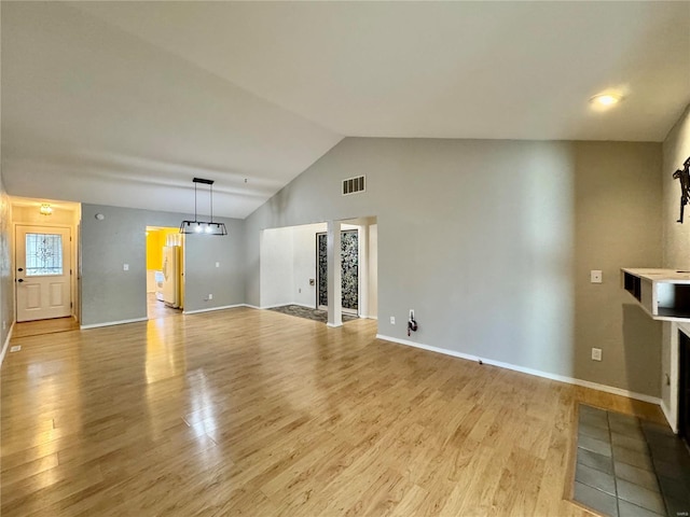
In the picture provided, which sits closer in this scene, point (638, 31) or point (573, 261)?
point (638, 31)

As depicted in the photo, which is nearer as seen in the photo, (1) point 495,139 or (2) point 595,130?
(2) point 595,130

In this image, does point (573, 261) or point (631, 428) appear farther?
point (573, 261)

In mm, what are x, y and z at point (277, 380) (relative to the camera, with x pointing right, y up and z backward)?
(-784, -1424, -3354)

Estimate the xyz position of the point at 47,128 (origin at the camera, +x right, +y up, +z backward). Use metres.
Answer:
(-3.64, 1.59, -3.54)

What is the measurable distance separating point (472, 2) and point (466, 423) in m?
2.96

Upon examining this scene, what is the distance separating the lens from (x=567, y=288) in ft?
10.7

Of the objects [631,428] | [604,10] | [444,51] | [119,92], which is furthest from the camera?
[119,92]

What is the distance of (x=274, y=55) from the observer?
2492 millimetres

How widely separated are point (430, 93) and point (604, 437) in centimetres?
322

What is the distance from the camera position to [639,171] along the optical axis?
289cm

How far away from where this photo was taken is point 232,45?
244cm

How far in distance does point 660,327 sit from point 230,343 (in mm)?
5458

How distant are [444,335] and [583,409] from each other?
1.71 meters

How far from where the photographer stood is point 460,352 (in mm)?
4047

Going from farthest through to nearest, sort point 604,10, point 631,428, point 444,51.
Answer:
point 631,428 → point 444,51 → point 604,10

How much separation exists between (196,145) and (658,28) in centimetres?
496

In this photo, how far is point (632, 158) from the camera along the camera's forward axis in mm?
2922

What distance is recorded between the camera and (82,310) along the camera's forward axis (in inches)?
229

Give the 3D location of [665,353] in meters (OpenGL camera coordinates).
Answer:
(3.00, -0.89, -2.70)

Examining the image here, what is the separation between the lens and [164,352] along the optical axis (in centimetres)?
439

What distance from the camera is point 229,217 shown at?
799cm

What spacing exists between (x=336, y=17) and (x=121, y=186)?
5.50m
